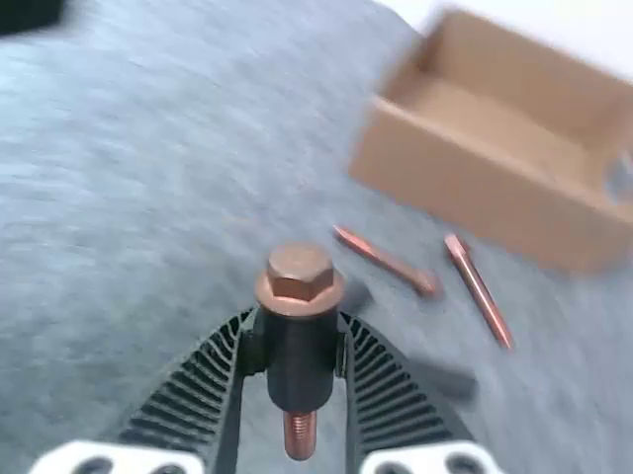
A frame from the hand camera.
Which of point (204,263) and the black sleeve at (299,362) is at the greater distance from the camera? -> point (204,263)
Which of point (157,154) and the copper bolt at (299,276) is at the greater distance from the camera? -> point (157,154)
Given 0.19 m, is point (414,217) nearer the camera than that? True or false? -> false
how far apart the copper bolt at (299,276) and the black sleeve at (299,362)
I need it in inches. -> approx. 1.0 in
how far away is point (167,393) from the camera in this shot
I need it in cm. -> approx. 8.8 cm
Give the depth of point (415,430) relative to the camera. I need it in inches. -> approx. 3.3 in
